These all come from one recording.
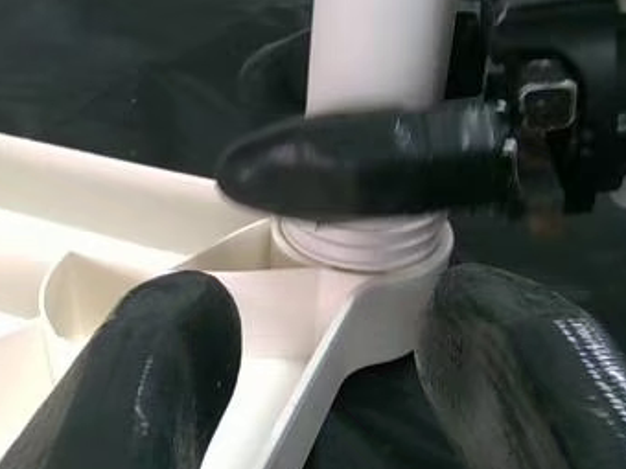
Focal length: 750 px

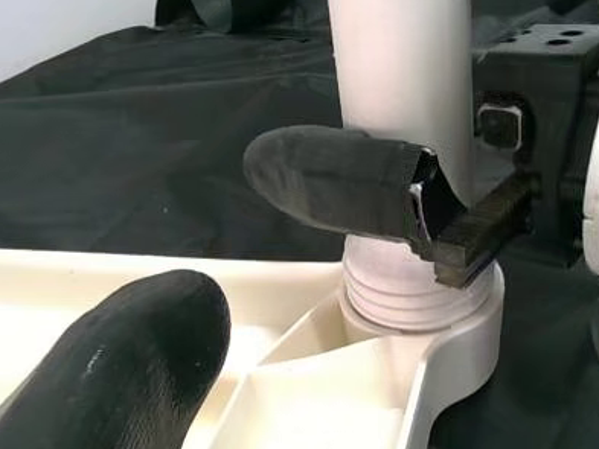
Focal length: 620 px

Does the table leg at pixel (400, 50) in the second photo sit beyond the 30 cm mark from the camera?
no
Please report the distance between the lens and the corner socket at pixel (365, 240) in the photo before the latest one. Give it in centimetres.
19.4 cm
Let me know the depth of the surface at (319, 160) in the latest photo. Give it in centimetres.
15.2 cm
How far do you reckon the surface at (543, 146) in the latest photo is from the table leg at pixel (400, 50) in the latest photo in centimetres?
4.1 cm
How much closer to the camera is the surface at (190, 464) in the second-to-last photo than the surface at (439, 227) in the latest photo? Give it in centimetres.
7.1 cm
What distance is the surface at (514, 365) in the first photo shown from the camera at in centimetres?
7.3 cm
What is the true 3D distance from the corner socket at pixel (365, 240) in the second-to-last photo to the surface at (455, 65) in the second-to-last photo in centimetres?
5.0 cm
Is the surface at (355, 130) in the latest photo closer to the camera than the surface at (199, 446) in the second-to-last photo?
no
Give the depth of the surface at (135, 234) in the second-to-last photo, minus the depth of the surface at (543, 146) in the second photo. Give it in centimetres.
9.8 cm
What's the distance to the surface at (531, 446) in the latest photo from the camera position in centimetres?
18.2 cm
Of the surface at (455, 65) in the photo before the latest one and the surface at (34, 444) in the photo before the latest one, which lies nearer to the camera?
the surface at (34, 444) in the photo before the latest one
